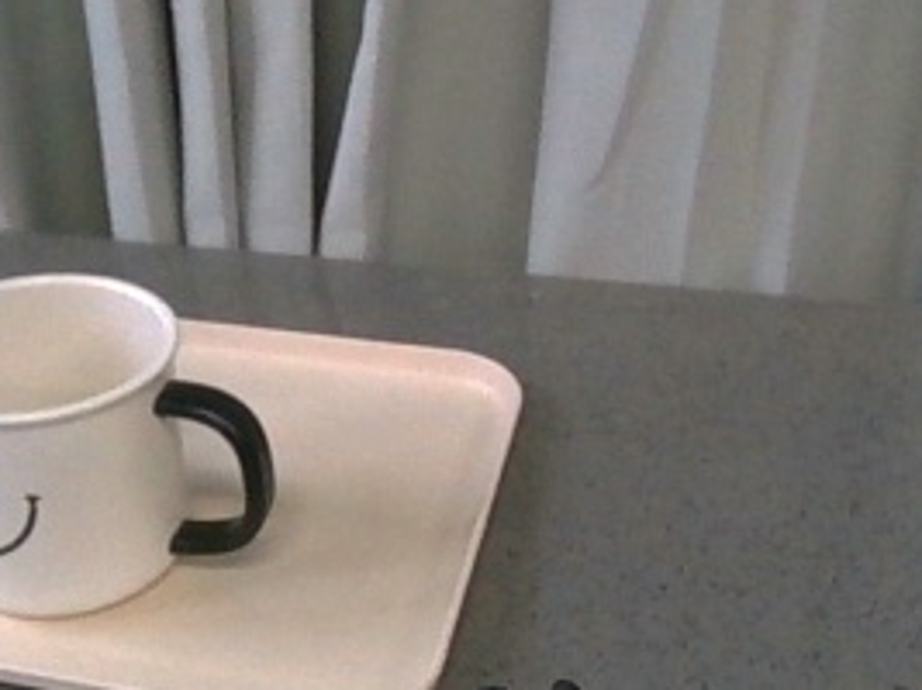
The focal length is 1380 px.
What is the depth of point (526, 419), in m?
0.58
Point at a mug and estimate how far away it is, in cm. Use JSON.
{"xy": [22, 522], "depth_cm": 43.6}
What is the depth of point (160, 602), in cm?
48.1
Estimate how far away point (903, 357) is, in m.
0.63
